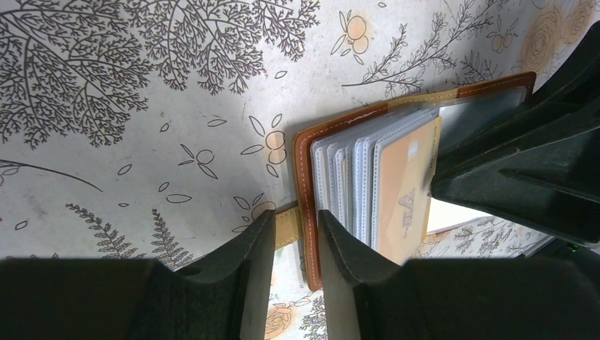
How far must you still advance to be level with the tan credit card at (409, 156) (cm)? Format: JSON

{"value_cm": 2.3}

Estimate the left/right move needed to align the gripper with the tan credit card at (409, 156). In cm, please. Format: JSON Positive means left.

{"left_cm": -5.6}

